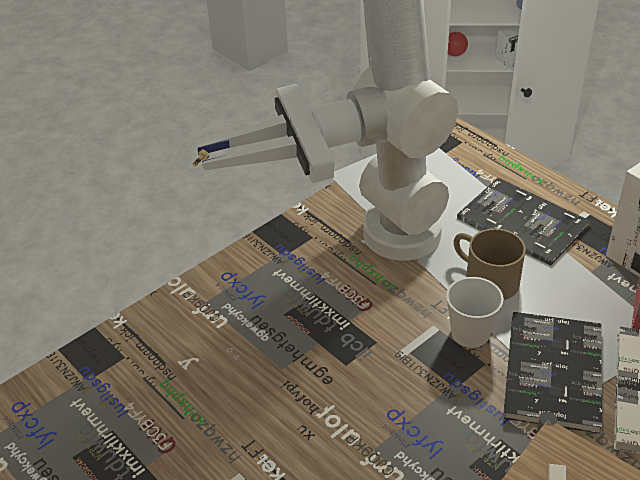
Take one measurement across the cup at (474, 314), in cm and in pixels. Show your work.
True size ≈ 10.3 cm
Edges: (474, 277), (474, 347)
Apparent size = 347 − 277 = 70 px
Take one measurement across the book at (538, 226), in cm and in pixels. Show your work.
True size ≈ 18.2 cm
Edges: (477, 196), (571, 243)
Apparent size = √((571 − 477)² + (243 − 196)²) = 105 px
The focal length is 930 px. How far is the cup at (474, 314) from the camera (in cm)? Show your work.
Distance = focal length × true size ÷ apparent size = 930 × 10.3 ÷ 70 = 136.8 cm
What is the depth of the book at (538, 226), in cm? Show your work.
Distance = focal length × true size ÷ apparent size = 930 × 18.2 ÷ 105 = 161.2 cm
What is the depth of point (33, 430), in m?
1.294
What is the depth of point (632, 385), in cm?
129.3
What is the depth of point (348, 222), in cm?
158.9
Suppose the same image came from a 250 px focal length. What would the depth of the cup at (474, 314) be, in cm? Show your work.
Distance = focal length × true size ÷ apparent size = 250 × 10.3 ÷ 70 = 36.8 cm
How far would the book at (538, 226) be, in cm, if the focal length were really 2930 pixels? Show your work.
Distance = focal length × true size ÷ apparent size = 2930 × 18.2 ÷ 105 = 507.9 cm
